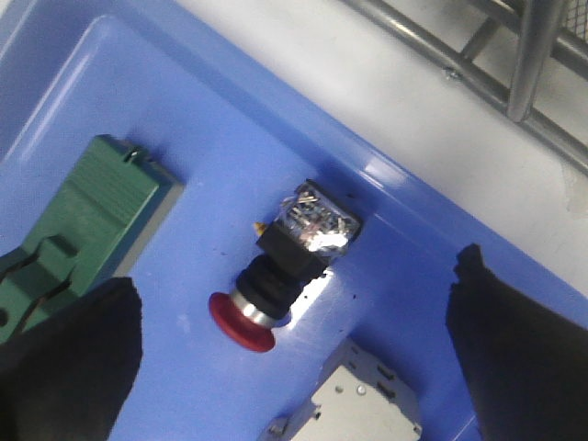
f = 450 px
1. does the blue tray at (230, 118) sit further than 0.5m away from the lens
No.
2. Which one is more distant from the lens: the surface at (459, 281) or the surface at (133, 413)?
The surface at (133, 413).
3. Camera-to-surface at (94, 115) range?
0.255m.
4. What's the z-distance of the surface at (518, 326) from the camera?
0.079m.
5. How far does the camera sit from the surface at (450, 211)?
0.193m.
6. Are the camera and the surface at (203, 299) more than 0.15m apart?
Yes.
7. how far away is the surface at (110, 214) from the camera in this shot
0.222m.
